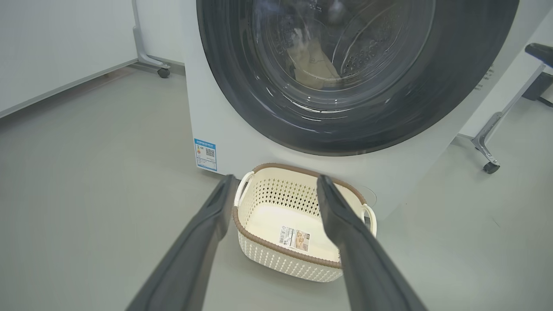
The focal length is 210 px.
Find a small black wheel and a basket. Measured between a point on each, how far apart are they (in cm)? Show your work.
Small black wheel: pixel (164, 72), depth ≈ 116.2 cm
Basket: pixel (287, 213), depth ≈ 60.0 cm
Difference across the image ≈ 90.2 cm
Depth difference = 116.2 - 60.0 = 56.2 cm
Straight-line distance = √(difference across the image² + depth difference²) = √(90.2² + 56.2²) = 106.3 cm
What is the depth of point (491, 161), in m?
0.928
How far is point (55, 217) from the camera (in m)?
0.495
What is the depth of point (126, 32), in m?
1.010
